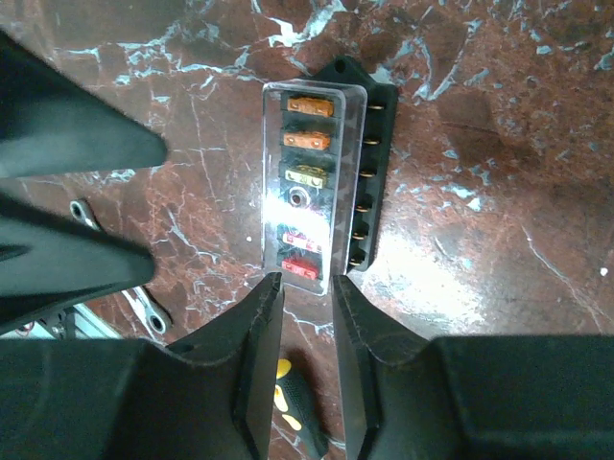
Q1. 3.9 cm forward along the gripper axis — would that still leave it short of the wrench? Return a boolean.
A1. True

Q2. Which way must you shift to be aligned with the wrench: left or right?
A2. left

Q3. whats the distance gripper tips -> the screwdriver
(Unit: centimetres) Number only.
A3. 13.5

